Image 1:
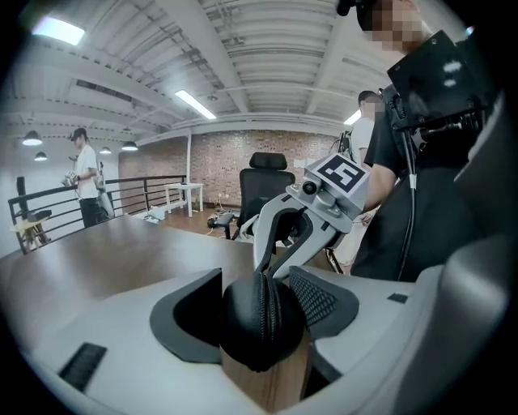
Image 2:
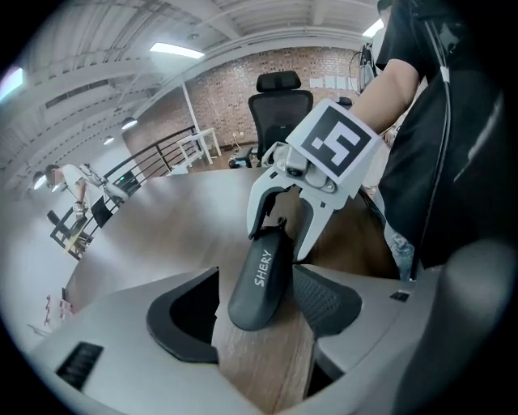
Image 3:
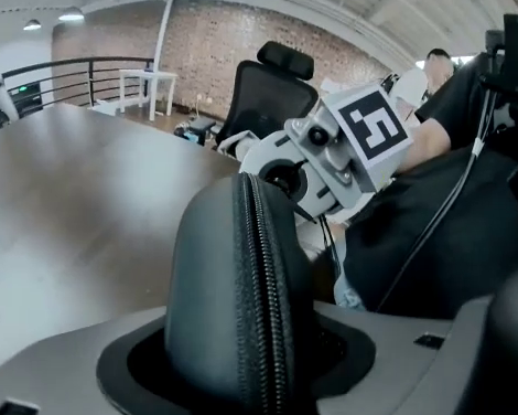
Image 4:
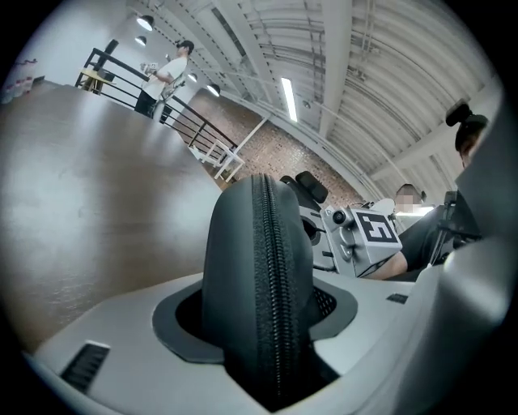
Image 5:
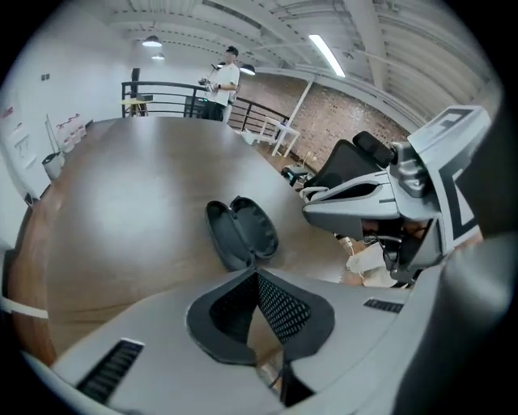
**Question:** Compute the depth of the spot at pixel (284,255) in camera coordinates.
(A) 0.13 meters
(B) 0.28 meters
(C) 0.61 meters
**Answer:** B

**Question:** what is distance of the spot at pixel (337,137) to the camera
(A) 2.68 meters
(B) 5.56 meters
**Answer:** A

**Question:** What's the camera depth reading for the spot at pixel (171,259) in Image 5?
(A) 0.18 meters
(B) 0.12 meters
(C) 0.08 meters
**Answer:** A

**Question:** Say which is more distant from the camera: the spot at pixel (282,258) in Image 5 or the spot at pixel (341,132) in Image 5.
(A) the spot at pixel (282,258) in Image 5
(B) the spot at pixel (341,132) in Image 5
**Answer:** B

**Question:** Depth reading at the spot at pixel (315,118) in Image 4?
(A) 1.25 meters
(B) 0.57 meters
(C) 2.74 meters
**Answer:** C

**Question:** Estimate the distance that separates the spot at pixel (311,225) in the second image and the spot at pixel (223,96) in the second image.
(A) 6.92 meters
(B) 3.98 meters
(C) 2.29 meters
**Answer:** B

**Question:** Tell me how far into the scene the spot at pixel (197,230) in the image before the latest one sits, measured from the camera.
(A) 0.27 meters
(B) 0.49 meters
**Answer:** A

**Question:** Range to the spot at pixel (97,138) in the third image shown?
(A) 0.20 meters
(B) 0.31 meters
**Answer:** B

